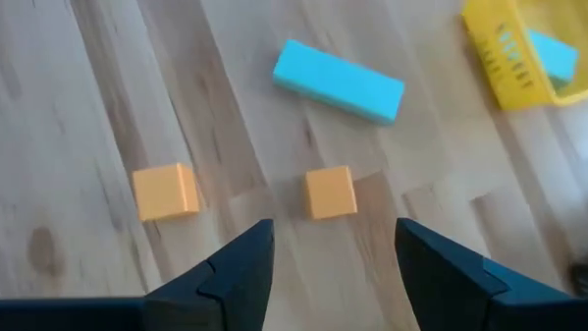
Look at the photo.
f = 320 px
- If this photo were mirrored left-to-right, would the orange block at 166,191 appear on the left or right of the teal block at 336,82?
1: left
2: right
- 2: right
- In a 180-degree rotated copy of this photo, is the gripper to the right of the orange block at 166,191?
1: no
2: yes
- 1: no
